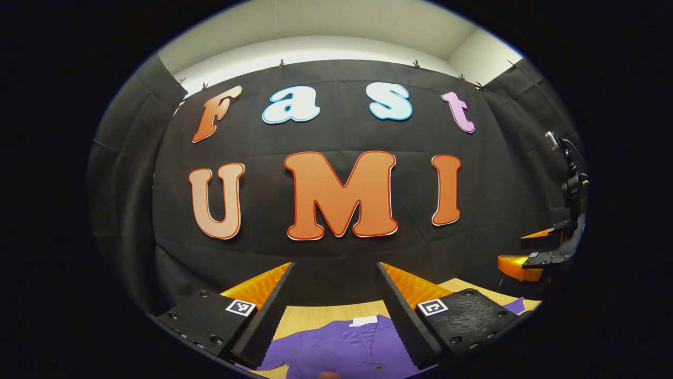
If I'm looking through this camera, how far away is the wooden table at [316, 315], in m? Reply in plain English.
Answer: The distance between the lens and the wooden table at [316, 315] is 0.535 m.
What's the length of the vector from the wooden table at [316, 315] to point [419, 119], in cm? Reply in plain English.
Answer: The estimated distance from point [419, 119] to the wooden table at [316, 315] is 105.1 cm.
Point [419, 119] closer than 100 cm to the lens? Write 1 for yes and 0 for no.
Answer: 1
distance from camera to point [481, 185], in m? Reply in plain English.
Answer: Seen from the camera, point [481, 185] lies at a depth of 0.632 m.
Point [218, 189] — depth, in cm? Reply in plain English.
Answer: In this image, the depth of point [218, 189] is roughly 55.9 cm.
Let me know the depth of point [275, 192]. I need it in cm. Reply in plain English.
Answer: Point [275, 192] has a depth from the camera of 55.3 cm.
